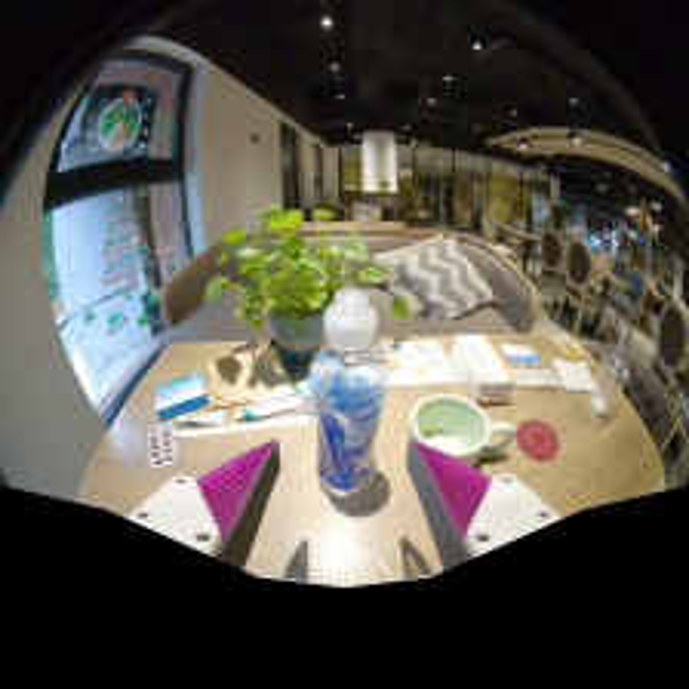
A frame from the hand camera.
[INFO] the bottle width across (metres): 0.059
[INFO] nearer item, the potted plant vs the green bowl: green bowl
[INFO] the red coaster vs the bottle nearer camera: bottle
